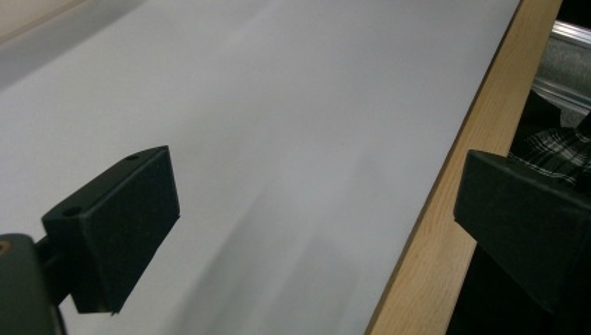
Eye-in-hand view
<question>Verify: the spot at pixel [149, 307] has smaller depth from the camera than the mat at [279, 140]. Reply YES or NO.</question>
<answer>YES</answer>
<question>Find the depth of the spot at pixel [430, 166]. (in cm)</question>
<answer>15.6 cm</answer>
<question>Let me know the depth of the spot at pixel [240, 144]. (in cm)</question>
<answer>15.8 cm</answer>
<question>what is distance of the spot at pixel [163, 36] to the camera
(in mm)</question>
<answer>197 mm</answer>
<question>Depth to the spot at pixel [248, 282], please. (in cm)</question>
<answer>12.5 cm</answer>
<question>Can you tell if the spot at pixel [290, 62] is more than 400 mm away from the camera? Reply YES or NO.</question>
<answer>NO</answer>
